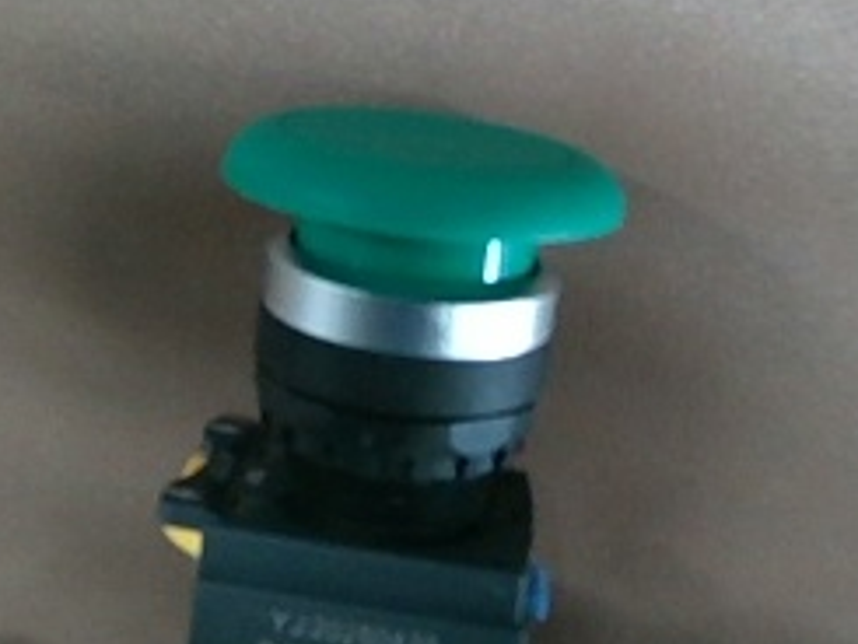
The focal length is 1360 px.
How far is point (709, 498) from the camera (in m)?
0.155
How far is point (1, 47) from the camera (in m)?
0.150
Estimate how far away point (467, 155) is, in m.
0.132
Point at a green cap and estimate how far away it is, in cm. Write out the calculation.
Location: (407, 201)
Edges: (229, 183), (619, 226)
Size in the image = √((619 - 229)² + (226 - 183)²) = 392 px
Actual size ≈ 3.7 cm
Depth = focal length · actual size / size in the image = 1360 · 3.7 / 392 = 12.8 cm
